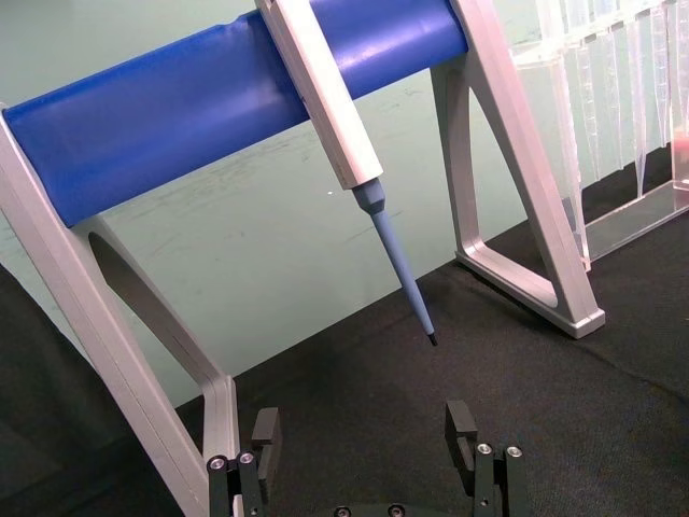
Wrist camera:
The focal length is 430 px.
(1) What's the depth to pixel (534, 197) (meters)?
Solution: 0.273 meters
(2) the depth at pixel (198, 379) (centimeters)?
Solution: 37.7 centimeters
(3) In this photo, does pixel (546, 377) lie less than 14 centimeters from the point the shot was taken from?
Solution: no
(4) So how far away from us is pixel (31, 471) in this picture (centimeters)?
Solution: 51.9 centimeters
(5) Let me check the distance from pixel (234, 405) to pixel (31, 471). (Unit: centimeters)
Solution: 35.3 centimeters
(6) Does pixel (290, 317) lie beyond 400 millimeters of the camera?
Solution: yes
